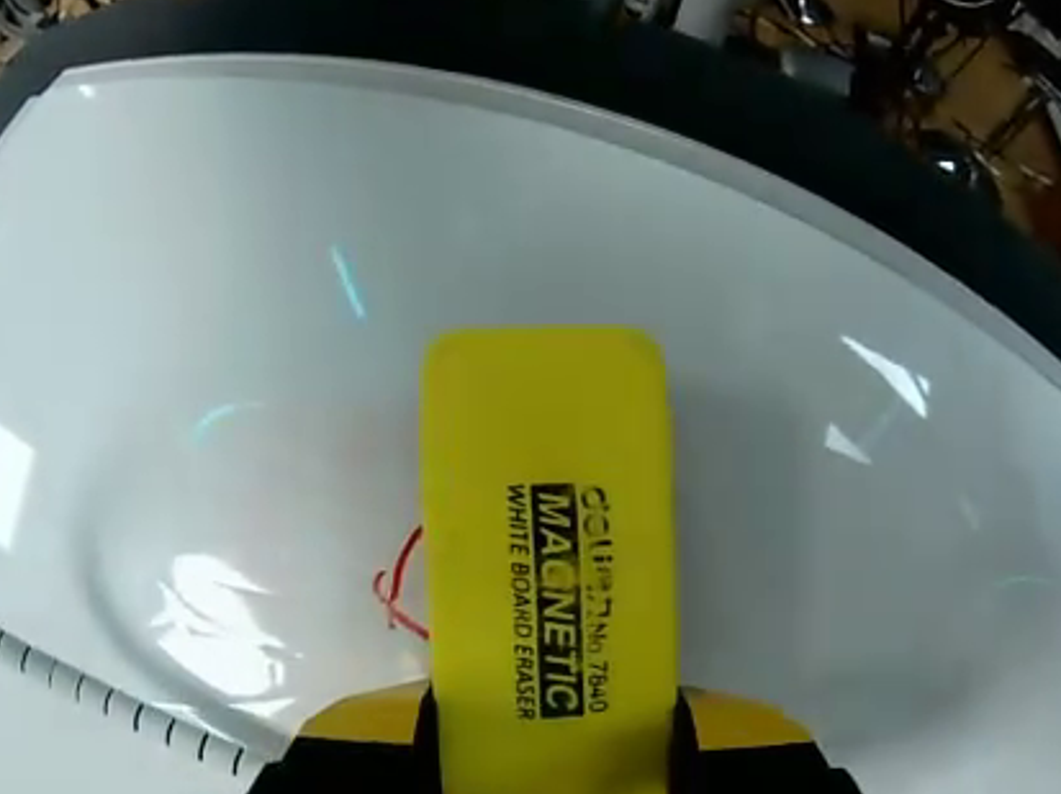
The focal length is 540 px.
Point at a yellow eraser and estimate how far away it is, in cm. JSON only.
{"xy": [545, 420], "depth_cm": 9.5}
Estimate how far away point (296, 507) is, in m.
0.126
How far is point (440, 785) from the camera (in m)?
0.085
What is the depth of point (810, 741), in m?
0.073
